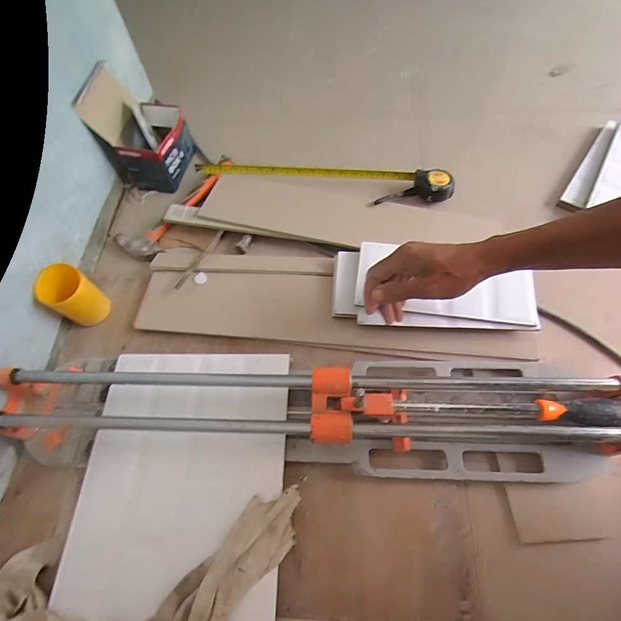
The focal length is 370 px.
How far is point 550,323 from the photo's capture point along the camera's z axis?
555 millimetres

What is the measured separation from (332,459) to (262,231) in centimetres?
38.3

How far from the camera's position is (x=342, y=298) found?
1.835 feet

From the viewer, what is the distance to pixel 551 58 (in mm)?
868

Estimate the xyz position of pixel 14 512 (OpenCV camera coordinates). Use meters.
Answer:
(-0.389, 0.266, 0.484)

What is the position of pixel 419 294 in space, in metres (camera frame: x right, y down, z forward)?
(0.125, -0.019, 0.420)

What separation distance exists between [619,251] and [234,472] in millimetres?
489

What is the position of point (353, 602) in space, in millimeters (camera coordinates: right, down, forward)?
(49, 333, 419)

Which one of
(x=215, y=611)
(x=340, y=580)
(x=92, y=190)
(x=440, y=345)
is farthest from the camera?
(x=92, y=190)

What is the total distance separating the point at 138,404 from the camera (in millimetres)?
502

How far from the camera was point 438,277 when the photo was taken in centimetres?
40.4

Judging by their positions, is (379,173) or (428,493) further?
(379,173)

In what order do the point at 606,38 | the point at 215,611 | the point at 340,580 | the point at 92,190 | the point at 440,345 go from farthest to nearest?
the point at 606,38 → the point at 92,190 → the point at 440,345 → the point at 340,580 → the point at 215,611

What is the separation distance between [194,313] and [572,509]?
21.99 inches

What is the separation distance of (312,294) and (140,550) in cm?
38.8

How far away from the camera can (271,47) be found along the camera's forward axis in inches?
39.44

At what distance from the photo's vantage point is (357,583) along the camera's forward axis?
428 mm

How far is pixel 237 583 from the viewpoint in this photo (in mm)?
388

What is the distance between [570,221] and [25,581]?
0.717 metres

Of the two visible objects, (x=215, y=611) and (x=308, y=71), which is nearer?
(x=215, y=611)

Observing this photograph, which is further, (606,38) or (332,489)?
(606,38)

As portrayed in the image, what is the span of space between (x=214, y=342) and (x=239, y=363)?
0.252 feet

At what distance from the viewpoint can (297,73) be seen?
1.036 m
